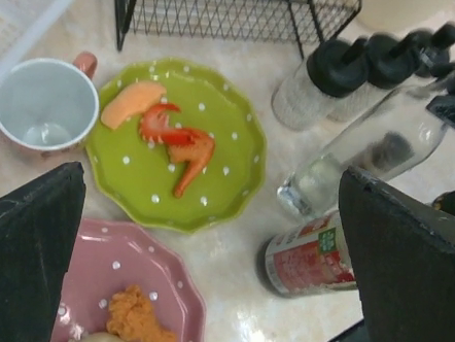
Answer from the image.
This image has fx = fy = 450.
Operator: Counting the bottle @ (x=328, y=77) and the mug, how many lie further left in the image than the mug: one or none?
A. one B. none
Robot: B
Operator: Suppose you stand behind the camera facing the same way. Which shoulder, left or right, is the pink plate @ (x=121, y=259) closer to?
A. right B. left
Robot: B
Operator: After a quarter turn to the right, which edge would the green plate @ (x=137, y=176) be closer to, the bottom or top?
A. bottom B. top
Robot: B
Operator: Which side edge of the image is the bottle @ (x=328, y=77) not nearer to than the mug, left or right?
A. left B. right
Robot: A
